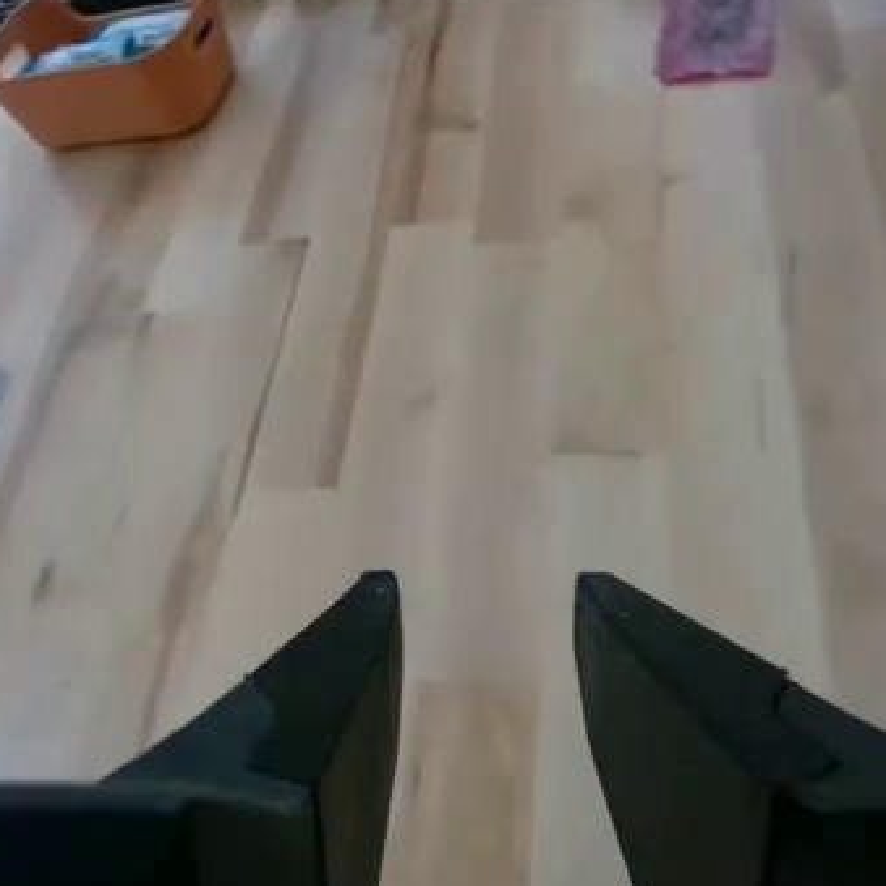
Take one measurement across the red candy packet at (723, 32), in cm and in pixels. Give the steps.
Actual span ≈ 5.6 cm
Endpoints: (662, 32), (772, 32)
Span in pixels = 772 − 662 = 110 px
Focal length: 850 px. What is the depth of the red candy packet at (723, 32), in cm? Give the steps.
Depth = focal length × actual span / span in pixels = 850 × 5.6 / 110 = 43.3 cm
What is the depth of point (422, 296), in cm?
39.9
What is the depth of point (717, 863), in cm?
6.7
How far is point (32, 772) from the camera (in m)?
0.315
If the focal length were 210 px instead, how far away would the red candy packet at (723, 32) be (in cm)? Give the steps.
Depth = focal length × actual span / span in pixels = 210 × 5.6 / 110 = 10.7 cm
